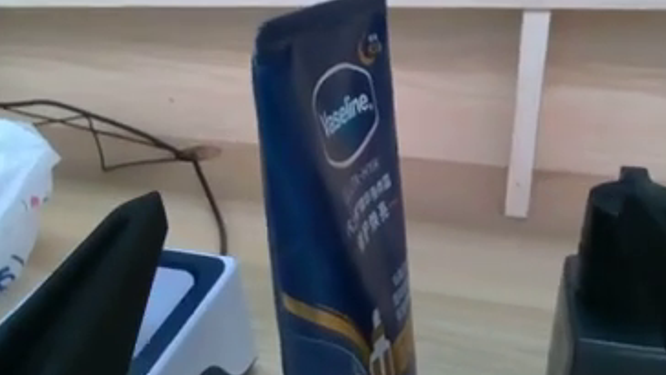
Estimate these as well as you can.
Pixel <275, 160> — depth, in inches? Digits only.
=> 6.4
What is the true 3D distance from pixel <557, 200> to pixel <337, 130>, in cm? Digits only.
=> 36.1
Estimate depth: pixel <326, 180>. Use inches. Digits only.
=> 6.6
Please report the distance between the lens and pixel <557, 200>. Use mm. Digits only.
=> 480
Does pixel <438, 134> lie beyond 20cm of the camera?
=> yes
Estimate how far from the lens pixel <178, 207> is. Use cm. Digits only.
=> 52.2
